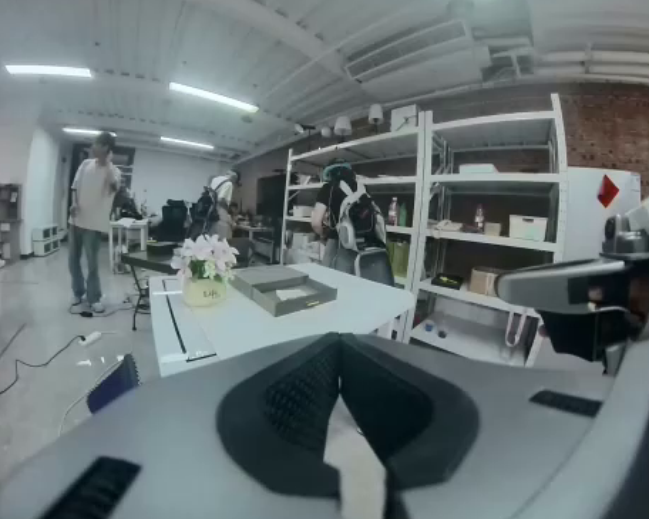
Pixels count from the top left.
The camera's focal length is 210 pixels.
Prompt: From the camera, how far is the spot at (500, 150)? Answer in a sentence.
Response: In camera coordinates, the spot at (500, 150) has a depth of 1.50 meters.

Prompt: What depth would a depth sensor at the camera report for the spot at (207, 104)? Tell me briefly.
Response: The spot at (207, 104) is at a depth of 2.92 meters.

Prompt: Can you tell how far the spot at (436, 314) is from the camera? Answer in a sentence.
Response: From the lens, the spot at (436, 314) is about 2.05 meters away.

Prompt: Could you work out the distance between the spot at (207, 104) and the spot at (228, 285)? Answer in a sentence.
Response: From the spot at (207, 104) to the spot at (228, 285) it is 3.93 meters.

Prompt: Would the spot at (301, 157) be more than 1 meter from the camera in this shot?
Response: yep

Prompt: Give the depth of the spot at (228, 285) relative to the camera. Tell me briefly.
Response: The spot at (228, 285) is at a depth of 0.75 meters.

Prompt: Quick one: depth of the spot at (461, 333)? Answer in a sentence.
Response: Measured from the camera, the spot at (461, 333) is 1.68 meters away.

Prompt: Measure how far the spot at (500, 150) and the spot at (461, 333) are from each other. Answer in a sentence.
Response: The vector from the spot at (500, 150) to the spot at (461, 333) has a length of 1.74 meters.

